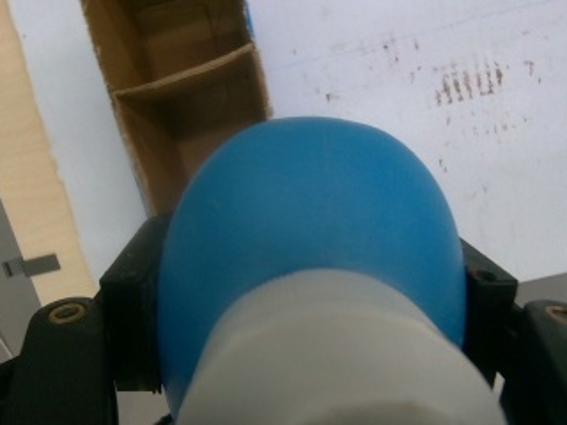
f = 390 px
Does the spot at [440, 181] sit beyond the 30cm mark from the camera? Yes.
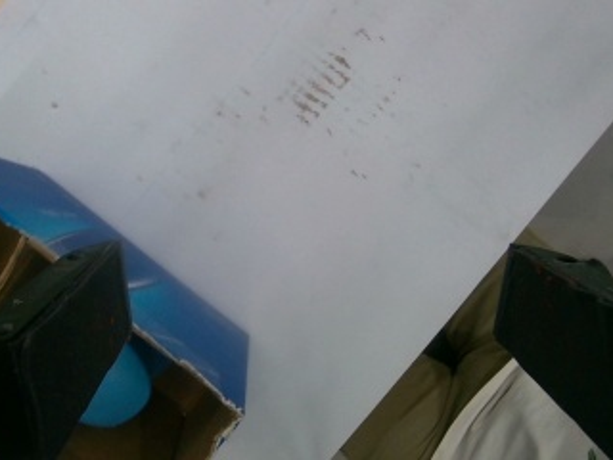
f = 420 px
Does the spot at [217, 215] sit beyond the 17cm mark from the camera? Yes.
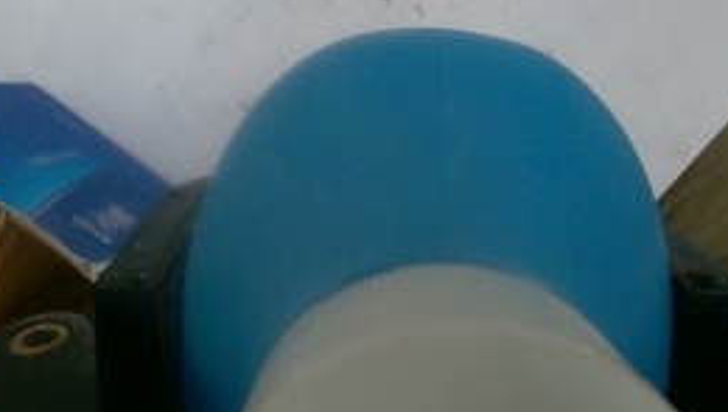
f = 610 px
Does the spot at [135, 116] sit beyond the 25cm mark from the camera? Yes.
